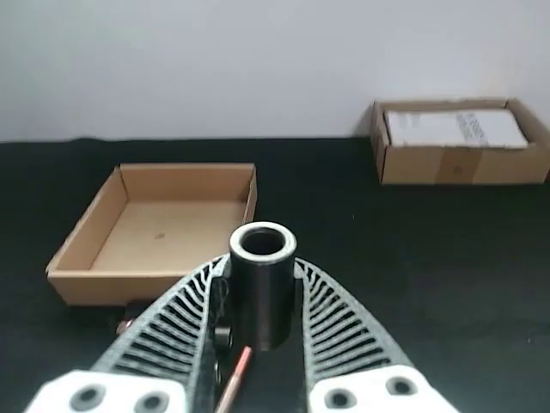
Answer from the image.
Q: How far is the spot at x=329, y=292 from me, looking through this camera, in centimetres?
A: 10.8
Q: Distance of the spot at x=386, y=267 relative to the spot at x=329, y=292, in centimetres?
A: 26.8
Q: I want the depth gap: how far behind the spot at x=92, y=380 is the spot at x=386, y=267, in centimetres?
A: 28.2
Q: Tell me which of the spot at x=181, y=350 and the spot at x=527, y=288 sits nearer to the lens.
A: spot at x=181, y=350
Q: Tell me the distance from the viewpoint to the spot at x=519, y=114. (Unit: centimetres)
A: 47.4
